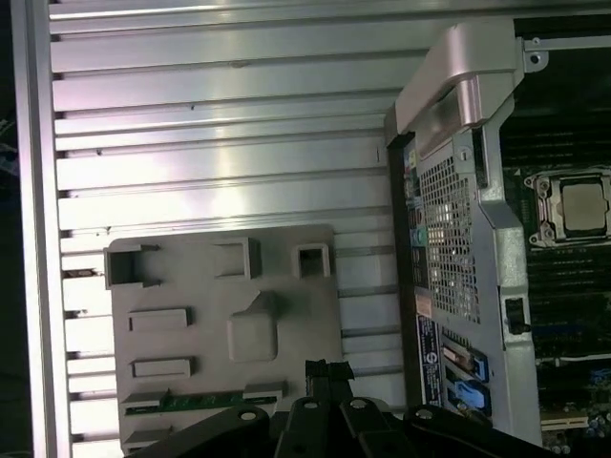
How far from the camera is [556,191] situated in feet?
1.169

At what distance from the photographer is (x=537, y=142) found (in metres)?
0.363

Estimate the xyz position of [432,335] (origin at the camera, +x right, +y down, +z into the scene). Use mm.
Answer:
(121, 96, 356)

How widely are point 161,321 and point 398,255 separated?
0.231 m

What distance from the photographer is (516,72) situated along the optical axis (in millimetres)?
214

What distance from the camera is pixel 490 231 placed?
8.31 inches

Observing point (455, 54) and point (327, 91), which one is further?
point (327, 91)

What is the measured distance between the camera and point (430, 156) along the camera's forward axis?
0.296 m

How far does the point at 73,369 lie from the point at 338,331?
0.262 m

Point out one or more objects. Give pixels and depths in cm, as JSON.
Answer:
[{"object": "grey fixture", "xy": [187, 286], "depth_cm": 36.2}]

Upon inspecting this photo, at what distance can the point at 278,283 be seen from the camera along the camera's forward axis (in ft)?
1.199

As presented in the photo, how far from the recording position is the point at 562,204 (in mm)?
357

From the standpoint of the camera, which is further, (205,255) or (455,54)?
(205,255)

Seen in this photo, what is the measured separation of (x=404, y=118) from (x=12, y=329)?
53.87 inches

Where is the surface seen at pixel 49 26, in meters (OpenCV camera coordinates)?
(-0.258, -0.209, 0.376)

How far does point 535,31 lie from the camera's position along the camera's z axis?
8.38 inches

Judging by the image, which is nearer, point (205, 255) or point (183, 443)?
point (183, 443)

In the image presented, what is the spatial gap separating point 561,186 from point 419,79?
0.202m
